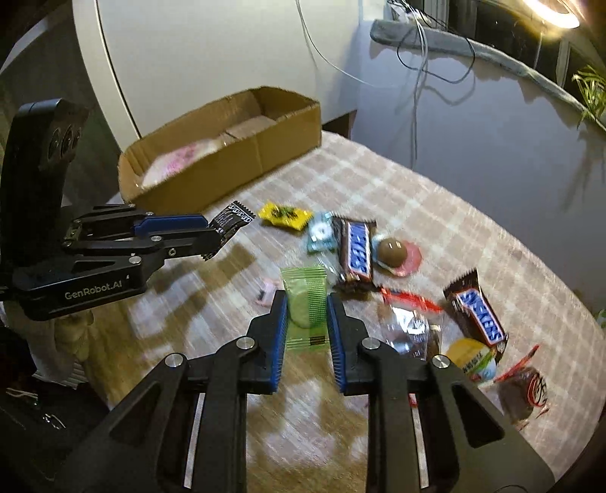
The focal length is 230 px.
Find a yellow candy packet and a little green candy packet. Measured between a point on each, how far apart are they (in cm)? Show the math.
Yellow candy packet: pixel (287, 216), depth ≈ 21.9 cm
Little green candy packet: pixel (320, 237), depth ≈ 20.7 cm
Offset in the image plane ≈ 3.6 cm
Depth offset = 21.9 - 20.7 = 1.2 cm
Straight-line distance = √(offset in the image plane² + depth offset²) = √(3.6² + 1.2²) = 3.8 cm
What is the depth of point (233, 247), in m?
0.212
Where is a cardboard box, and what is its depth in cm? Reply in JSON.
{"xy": [268, 127], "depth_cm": 22.7}
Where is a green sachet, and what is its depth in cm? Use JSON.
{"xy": [303, 283], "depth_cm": 12.3}
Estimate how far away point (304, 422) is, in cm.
12.1
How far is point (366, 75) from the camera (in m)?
0.568
